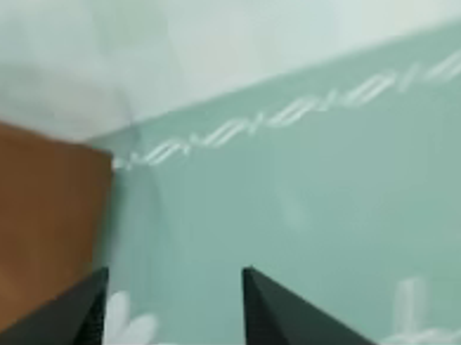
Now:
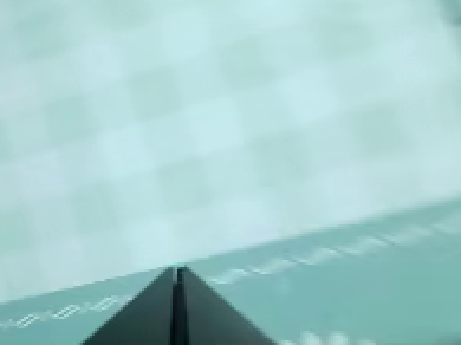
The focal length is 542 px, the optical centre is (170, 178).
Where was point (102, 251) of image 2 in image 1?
[309, 49]
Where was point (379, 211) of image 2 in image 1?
out of view
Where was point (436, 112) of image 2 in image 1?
out of view
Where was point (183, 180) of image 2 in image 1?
out of view
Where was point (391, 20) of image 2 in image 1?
out of view
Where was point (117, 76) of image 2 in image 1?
out of view
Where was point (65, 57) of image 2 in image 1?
out of view
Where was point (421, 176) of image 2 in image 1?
out of view
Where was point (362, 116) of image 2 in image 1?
out of view
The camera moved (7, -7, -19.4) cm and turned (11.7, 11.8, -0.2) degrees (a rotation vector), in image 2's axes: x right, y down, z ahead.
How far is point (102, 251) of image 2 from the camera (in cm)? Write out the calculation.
Same point in image 1: (309, 49)
Lens distortion: small
Corrected for the turn = (309, 49) rotated by (-11.7, -11.8, 0.2) degrees = (192, 165)
Shift in x = 192 − 102 = 90 px
Pixels from centre = 192 − 170 = 22 px
Depth = (focal length × move right − pixels from centre × move ahead) ÷ shift = (542 × 7 − 22 × (-19.4)) ÷ 90 = (3794 − (-426.8)) ÷ 90 = 4220.8 ÷ 90 = 46.9 cm
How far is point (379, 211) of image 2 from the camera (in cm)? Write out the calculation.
Same point in image 1: out of view, so can't triangulate
Estimated depth ≈ 42.9 cm
